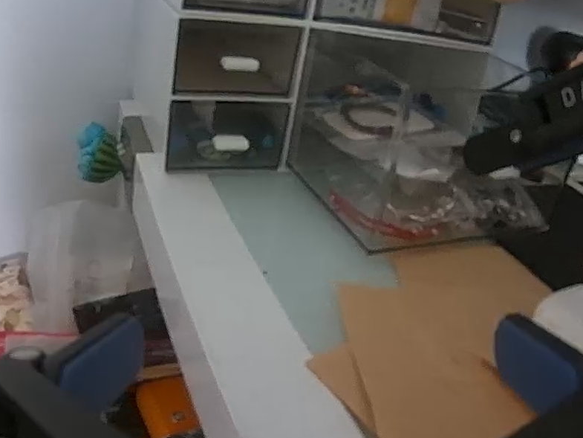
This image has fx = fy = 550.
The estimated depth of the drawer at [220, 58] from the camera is 28.8 centimeters.
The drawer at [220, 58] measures 3.9 centimeters across.
